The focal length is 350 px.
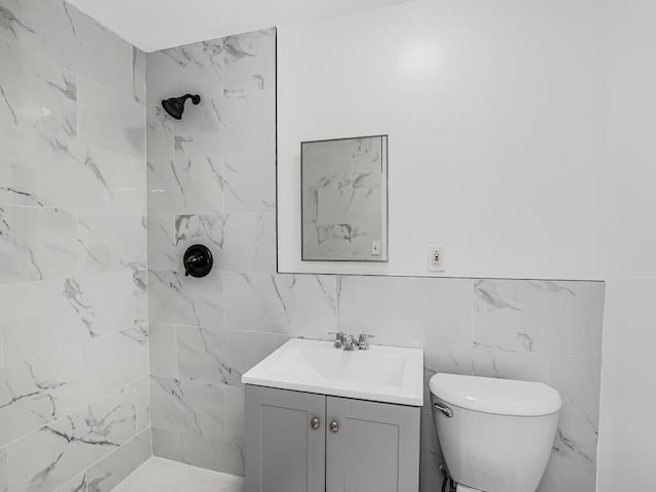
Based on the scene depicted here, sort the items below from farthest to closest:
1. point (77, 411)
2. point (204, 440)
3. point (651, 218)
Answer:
point (204, 440) → point (77, 411) → point (651, 218)

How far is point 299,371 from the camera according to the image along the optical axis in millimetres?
1498

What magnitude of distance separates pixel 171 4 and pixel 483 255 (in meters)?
1.72

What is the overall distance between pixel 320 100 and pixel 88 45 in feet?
3.57

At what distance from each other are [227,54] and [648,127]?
176 centimetres

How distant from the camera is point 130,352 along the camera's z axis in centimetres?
183

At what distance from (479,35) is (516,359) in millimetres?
1337

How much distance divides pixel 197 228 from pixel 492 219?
1415 millimetres

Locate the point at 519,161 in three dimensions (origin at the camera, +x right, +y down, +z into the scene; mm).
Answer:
(768, -340, 1403)

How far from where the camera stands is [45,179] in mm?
1417

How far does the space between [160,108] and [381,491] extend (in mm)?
2009

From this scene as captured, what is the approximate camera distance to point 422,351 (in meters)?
1.51

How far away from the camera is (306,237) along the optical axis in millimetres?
1642

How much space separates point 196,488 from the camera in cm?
171

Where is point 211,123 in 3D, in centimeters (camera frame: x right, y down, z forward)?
(-60, -63, 180)

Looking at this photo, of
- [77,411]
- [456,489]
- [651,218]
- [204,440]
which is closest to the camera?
[651,218]

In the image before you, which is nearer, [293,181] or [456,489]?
[456,489]

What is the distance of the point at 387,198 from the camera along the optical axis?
155cm

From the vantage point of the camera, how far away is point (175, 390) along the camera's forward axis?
6.19 ft

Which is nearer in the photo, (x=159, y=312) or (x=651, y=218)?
(x=651, y=218)

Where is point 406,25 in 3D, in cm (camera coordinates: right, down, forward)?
(34, -96, 151)

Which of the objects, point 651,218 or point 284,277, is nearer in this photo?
point 651,218

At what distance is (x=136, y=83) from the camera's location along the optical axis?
6.10 feet
